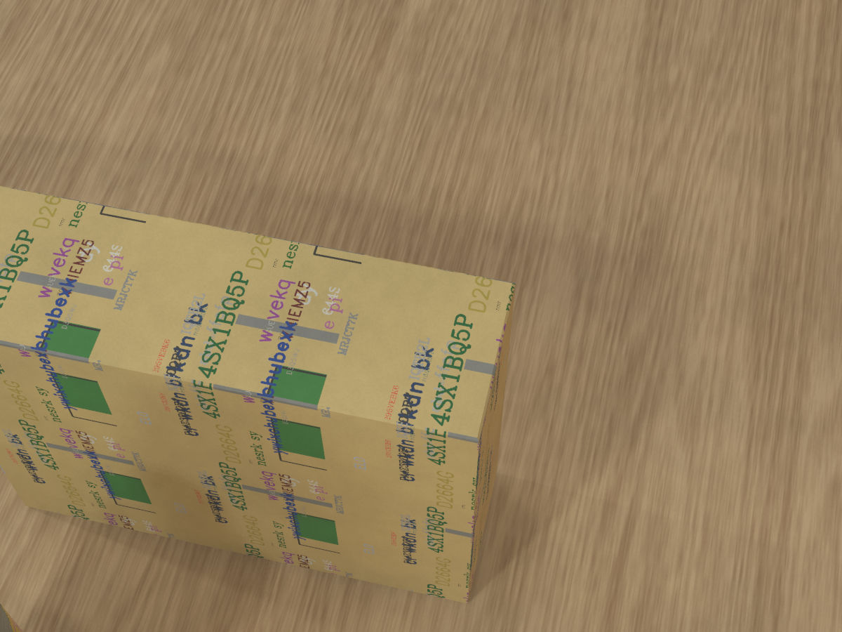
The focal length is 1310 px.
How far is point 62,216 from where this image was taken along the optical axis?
1.559ft

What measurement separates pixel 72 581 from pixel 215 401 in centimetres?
16.7

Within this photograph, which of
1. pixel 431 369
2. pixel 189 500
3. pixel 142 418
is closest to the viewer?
pixel 431 369

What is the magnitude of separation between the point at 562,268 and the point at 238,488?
21.9cm

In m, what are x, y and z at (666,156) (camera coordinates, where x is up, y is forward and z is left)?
(0.084, 0.687, -0.128)

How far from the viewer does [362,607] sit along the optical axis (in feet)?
1.834

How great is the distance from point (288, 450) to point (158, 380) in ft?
0.179

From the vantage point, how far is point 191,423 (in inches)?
18.40

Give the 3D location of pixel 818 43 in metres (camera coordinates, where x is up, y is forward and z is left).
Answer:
(0.151, 0.728, -0.221)

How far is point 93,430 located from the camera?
49.3cm

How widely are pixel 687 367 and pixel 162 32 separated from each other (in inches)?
13.65

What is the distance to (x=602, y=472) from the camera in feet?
1.941

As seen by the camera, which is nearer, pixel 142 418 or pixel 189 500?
pixel 142 418

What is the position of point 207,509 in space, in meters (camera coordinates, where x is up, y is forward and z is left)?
(-0.079, 0.536, 0.087)

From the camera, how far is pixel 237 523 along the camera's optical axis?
54.1cm

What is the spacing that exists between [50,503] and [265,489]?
0.407 feet

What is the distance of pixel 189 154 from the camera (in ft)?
2.262

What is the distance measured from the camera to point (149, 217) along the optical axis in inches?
18.69

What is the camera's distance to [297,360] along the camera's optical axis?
0.443 meters

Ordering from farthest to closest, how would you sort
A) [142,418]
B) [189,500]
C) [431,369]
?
[189,500], [142,418], [431,369]

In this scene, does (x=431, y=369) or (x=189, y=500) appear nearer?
(x=431, y=369)

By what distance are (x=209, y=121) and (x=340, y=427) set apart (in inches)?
12.11
